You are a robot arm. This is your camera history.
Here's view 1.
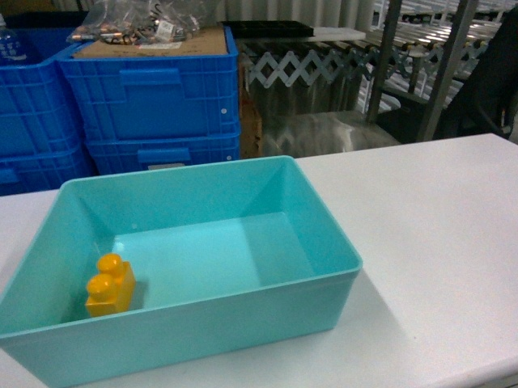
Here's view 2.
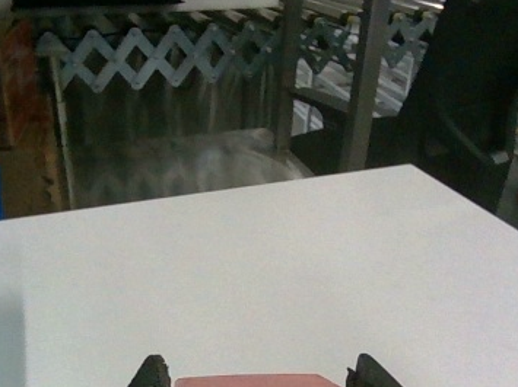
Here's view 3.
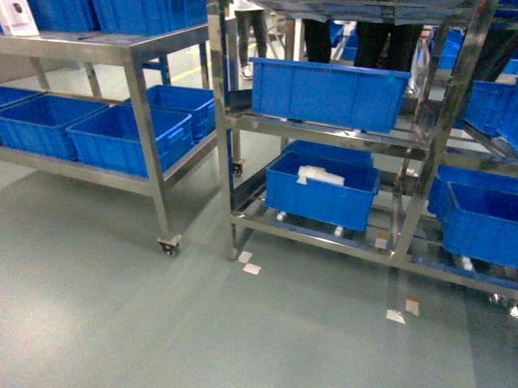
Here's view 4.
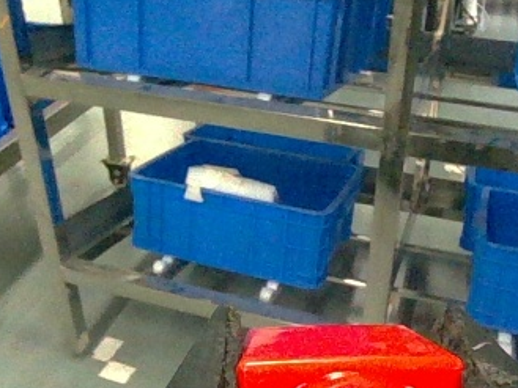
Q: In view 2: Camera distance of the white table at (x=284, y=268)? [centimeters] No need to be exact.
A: roughly 62 centimeters
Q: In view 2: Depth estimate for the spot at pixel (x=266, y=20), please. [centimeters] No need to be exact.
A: roughly 177 centimeters
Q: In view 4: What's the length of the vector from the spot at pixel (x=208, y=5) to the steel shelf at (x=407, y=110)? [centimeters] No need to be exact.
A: roughly 35 centimeters
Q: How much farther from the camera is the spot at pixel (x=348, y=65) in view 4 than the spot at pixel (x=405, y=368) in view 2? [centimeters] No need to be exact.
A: 59 centimeters
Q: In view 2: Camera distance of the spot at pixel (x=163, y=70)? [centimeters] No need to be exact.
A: roughly 166 centimeters
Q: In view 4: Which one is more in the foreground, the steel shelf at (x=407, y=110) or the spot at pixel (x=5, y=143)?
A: the steel shelf at (x=407, y=110)
